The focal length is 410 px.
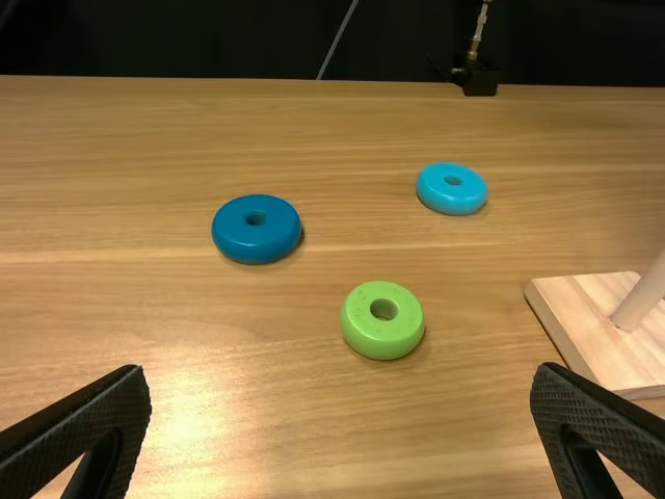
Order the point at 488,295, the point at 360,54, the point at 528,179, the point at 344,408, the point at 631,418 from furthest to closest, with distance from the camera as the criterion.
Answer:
1. the point at 360,54
2. the point at 528,179
3. the point at 488,295
4. the point at 344,408
5. the point at 631,418

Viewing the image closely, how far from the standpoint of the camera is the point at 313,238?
1.061ft

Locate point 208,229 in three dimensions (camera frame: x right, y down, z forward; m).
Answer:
(-0.102, -0.015, 0.325)

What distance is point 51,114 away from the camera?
1.490ft

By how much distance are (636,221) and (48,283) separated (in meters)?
0.480

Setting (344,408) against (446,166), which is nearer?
(344,408)

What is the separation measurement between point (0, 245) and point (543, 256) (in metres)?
0.415

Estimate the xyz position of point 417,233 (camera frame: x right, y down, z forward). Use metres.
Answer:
(0.067, -0.012, 0.335)

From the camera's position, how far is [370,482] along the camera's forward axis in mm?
194

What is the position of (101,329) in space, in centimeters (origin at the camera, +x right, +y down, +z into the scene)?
(-14.5, 5.0, 24.9)

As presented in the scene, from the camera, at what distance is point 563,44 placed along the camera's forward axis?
68.5 centimetres

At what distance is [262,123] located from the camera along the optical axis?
467 millimetres

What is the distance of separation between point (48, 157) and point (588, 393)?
0.469m

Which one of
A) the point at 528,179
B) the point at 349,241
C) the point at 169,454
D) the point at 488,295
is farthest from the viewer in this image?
the point at 528,179

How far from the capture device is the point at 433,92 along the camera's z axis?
568 millimetres

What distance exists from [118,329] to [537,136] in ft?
1.574

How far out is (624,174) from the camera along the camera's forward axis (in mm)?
430

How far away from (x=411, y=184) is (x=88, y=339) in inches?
11.39

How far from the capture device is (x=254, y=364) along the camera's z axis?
238mm

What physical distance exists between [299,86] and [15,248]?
0.389 m

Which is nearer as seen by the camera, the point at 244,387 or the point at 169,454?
the point at 169,454

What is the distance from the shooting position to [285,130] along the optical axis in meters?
0.457

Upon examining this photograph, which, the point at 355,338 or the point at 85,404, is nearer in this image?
the point at 85,404
